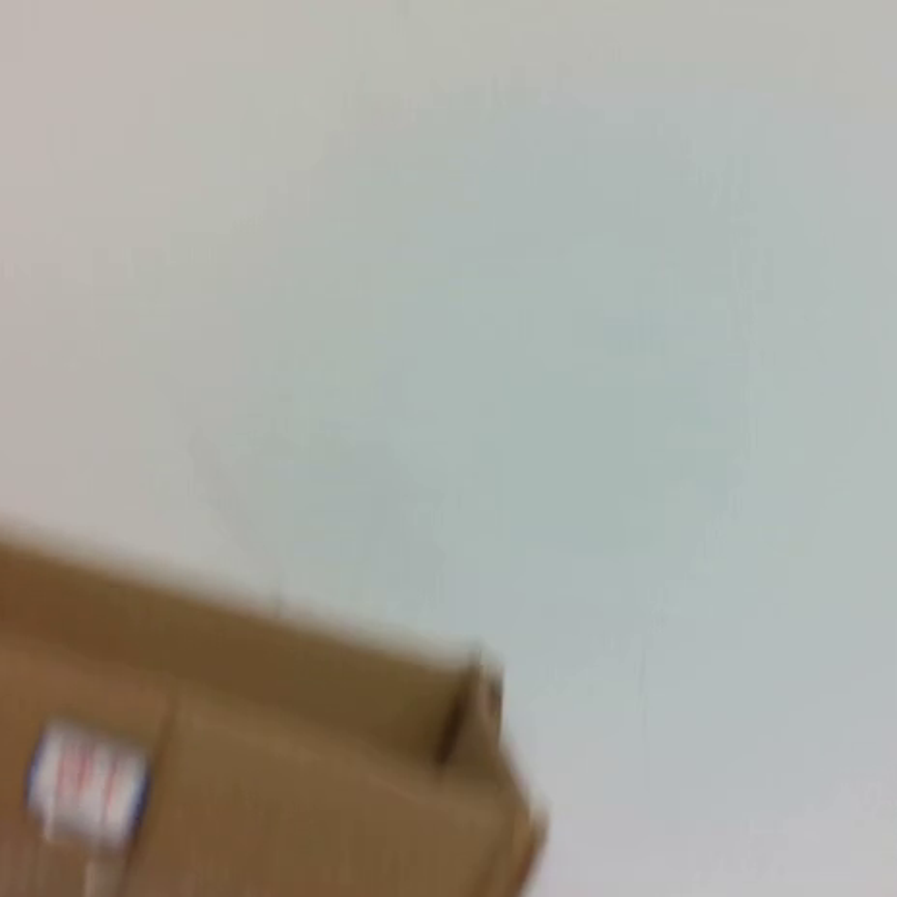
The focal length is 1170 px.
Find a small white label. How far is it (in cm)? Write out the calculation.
Location: (87, 778)
Endpoints: (32, 772), (144, 800)
Size in the image = √((144 − 32)² + (800 − 772)²) = 115 px
True size ≈ 3.8 cm
Depth = focal length × true size ÷ size in the image = 1170 × 3.8 ÷ 115 = 38.7 cm
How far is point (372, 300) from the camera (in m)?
0.594
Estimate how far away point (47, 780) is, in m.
0.386
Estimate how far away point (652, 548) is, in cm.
59.9
